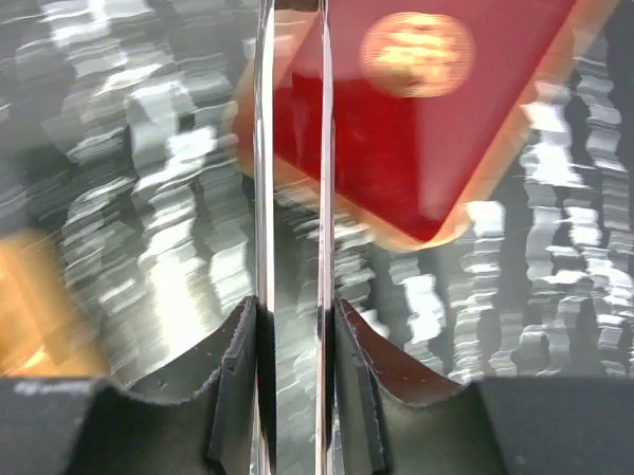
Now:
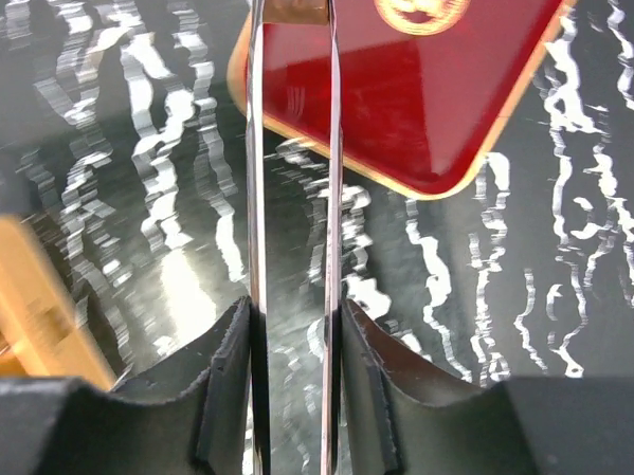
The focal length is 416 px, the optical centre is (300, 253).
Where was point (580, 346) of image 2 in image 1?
hidden
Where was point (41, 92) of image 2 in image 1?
[46, 130]
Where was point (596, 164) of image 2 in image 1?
[567, 216]
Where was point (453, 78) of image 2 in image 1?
[443, 136]
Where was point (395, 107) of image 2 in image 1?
[388, 159]
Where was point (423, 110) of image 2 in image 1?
[414, 163]
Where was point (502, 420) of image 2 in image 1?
on the gripper
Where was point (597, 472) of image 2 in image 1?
on the gripper
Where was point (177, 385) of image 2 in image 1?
on the gripper
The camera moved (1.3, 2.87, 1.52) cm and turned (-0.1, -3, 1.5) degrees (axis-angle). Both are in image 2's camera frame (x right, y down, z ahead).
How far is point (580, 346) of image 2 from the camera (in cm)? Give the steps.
Match in image 1: hidden, so can't triangulate
Depth ≈ 30.8 cm
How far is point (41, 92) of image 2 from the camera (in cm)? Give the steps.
Match in image 1: (46, 130)
Lens distortion: small
With the camera's turn undone = (46, 130) rotated by (0.1, 3, -1.5) degrees = (72, 139)
Shift in y = 139 - 92 = 47 px
Pixels from centre = 139 - 253 = -114 px
Depth = (focal length · move down - pixels from centre · move ahead) / shift = (416 · 2.87 - (-114) · 1.52) / 47 = (1193.92 - (-173.28)) / 47 = 1367.2 / 47 = 29.1 cm
